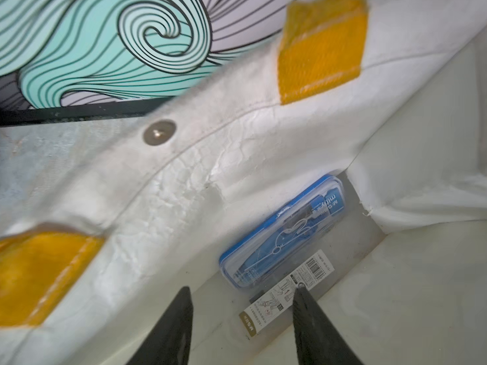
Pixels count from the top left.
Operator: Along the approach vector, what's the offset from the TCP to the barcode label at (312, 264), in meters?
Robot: 0.115 m
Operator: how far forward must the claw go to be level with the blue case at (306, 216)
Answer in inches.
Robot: 5.1 in
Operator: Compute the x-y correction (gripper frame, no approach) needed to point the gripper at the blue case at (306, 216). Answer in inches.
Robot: right: 2.8 in / down: 2.1 in
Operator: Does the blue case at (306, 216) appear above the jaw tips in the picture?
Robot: yes
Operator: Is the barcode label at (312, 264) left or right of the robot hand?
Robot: right
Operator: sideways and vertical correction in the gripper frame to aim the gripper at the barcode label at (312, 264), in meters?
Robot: right: 0.082 m / down: 0.104 m
